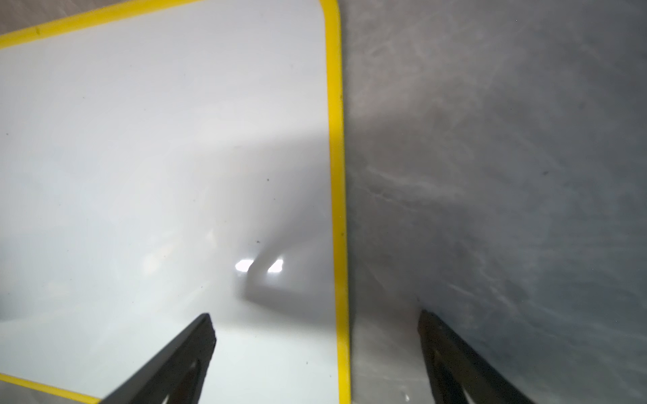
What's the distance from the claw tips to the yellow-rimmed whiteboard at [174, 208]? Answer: 0.090 m
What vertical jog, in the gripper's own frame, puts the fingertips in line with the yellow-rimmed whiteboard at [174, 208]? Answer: 0.031 m up
